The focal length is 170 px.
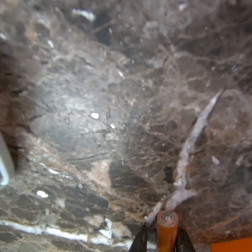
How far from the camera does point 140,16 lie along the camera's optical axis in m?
0.064

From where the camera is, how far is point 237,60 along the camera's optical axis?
5.8cm

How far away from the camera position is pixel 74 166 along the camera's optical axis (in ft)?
0.292

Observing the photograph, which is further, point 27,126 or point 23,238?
point 23,238

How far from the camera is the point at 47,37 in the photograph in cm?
7.4

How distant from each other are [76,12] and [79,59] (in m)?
0.014

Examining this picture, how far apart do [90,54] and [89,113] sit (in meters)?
0.022

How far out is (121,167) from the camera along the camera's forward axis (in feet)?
0.272

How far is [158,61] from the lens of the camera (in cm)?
6.6

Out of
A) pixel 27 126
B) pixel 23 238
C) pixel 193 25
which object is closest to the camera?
pixel 193 25

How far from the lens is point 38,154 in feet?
0.301

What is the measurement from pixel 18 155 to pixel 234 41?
0.105m

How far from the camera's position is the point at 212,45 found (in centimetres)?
5.9

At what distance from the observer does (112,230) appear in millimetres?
96

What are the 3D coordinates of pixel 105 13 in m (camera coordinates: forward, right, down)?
(0.067, -0.006, -0.037)

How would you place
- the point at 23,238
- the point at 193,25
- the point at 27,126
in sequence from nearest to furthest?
the point at 193,25, the point at 27,126, the point at 23,238

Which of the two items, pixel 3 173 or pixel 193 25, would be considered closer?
pixel 193 25

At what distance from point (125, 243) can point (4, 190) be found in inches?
2.78

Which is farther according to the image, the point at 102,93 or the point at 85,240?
the point at 85,240

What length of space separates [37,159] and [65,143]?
0.71 inches

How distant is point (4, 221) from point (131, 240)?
7.5 centimetres

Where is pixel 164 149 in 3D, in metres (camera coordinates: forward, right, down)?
(0.075, 0.018, 0.010)

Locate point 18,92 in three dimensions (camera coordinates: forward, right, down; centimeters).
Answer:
(8.4, -4.3, -1.3)
